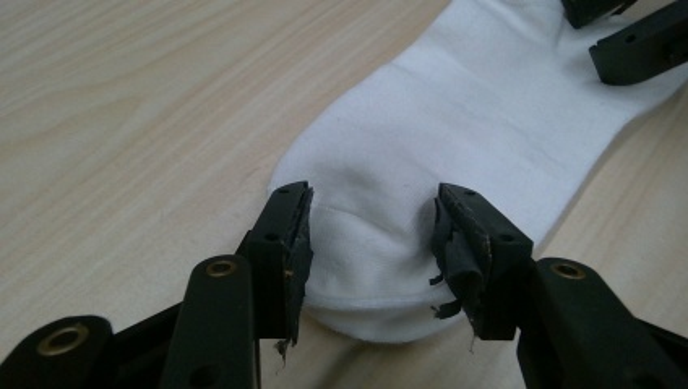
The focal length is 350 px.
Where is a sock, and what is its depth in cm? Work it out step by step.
Location: (489, 114)
Edges: (381, 66), (542, 237)
Size in the image = sqrt((542 - 381)^2 + (237 - 66)^2) = 235 px
Physical size: about 8.2 cm
Depth = focal length * physical size / size in the image = 350 * 8.2 / 235 = 12.2 cm
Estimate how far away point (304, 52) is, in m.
0.16
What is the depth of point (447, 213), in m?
0.09
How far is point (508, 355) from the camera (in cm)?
10.1
